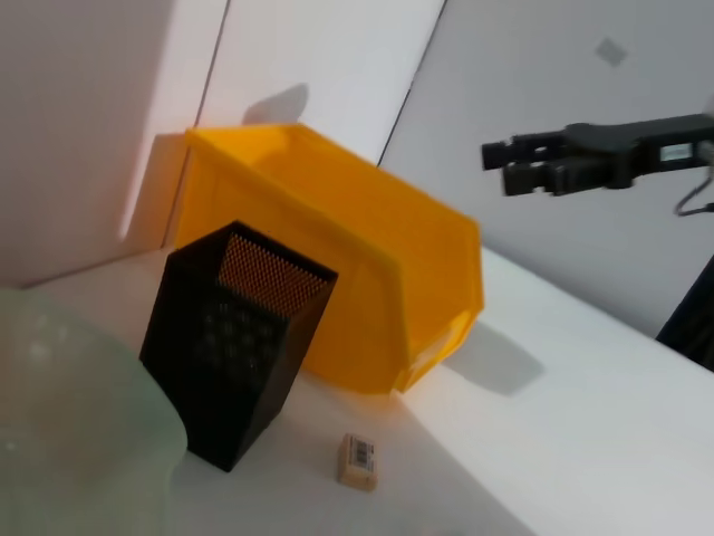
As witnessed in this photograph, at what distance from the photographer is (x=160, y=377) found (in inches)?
14.68

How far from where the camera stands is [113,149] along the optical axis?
1.478 ft

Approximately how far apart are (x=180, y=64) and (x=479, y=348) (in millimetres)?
349

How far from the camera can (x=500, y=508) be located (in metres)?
0.441

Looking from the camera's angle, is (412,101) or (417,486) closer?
(417,486)

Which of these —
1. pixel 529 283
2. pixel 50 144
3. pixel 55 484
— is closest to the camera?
pixel 55 484

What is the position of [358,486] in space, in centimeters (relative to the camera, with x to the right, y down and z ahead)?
(0.5, 12.8, 40.7)

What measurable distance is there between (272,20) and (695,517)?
491 millimetres

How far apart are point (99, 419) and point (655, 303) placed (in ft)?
2.217

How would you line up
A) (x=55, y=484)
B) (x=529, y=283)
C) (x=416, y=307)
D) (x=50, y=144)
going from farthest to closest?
(x=529, y=283) → (x=416, y=307) → (x=50, y=144) → (x=55, y=484)

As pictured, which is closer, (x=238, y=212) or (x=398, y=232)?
(x=238, y=212)

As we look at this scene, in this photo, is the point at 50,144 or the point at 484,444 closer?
the point at 50,144

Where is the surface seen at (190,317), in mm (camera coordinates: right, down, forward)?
(-82, 24, 352)

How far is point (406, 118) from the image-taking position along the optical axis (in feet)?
2.897

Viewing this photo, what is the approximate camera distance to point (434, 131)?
2.859 ft

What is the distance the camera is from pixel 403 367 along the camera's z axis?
0.438m

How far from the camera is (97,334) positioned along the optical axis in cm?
35.7

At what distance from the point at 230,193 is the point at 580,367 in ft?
1.260

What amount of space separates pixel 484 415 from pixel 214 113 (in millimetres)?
312

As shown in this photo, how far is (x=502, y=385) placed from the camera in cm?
57.6

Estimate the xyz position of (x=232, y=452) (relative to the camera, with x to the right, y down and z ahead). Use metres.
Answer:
(-0.064, 0.100, 0.375)

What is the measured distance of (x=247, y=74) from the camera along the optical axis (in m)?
0.531

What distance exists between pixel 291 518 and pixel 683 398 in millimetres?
474
